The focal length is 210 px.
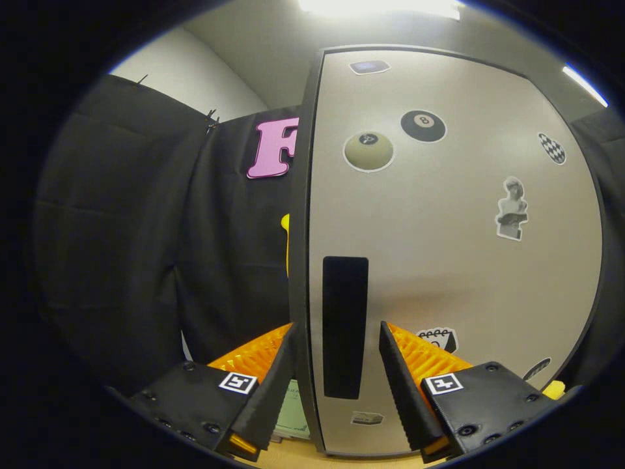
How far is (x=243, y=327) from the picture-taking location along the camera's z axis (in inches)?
25.49

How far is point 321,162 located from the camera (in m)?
0.161

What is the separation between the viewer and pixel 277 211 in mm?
632

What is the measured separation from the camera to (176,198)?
746mm

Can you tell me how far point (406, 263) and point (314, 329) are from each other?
3.48 inches

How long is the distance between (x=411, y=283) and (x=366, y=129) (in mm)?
144

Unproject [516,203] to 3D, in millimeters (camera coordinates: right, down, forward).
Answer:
(163, -31, 109)

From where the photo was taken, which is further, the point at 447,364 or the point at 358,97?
the point at 358,97

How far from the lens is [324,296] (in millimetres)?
147

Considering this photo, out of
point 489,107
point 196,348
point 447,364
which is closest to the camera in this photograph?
point 447,364

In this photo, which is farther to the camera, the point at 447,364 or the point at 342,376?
the point at 342,376

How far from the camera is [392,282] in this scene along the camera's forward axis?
0.135 m

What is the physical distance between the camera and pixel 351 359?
0.136 m

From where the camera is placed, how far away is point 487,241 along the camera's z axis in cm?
11.7

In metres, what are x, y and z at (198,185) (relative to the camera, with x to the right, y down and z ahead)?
(-0.480, -0.229, 0.763)

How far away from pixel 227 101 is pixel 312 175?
2067 millimetres

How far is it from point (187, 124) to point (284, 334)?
113.4 cm

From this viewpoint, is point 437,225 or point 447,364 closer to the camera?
point 447,364

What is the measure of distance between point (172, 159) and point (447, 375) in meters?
1.053

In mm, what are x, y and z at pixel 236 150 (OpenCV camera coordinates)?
(-310, -375, 738)

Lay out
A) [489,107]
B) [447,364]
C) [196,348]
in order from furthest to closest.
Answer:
1. [196,348]
2. [489,107]
3. [447,364]

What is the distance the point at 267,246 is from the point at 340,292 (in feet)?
1.680

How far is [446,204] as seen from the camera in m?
0.129
